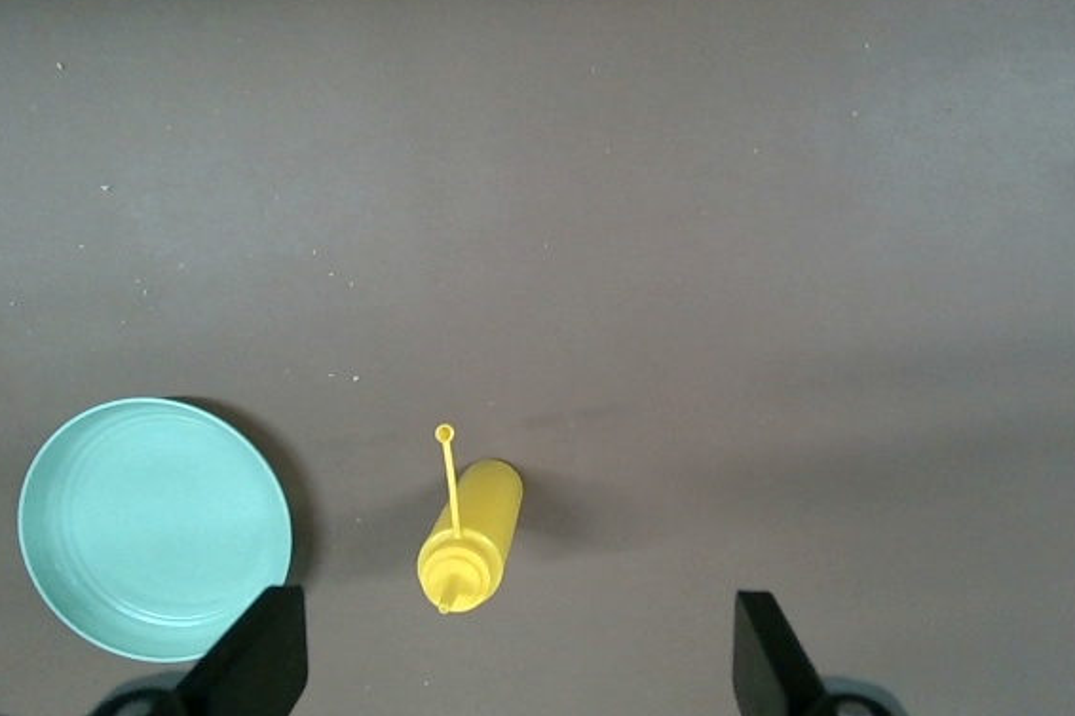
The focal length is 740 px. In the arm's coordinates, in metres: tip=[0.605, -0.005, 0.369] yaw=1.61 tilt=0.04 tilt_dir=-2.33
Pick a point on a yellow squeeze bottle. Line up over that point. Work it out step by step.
Yellow squeeze bottle: pixel (464, 553)
Spot straight below the gripper: (571, 377)
Error right in the picture ≈ -0.055 m
Error up in the picture ≈ -0.075 m
Picture right, in the arm's axes = (cos(yaw), sin(yaw)) = (cos(1.61), sin(1.61)) = (-0.039, 0.999)
Picture up, in the arm's axes = (-sin(yaw), cos(yaw)) = (-0.999, -0.039)
Move = error right · picture right + error up · picture up = -0.055 · (-0.039, 0.999) + (-0.075) · (-0.999, -0.039) = (0.077, -0.052) m
New position = tip + move = (0.605, -0.005) + (0.077, -0.052) = (0.682, -0.057) m
Distance to move = √(0.077² + (-0.052)²) = 0.093 m
Lined up to begin with (within 0.02 m)? 0.093 ≥ 0.02, so no
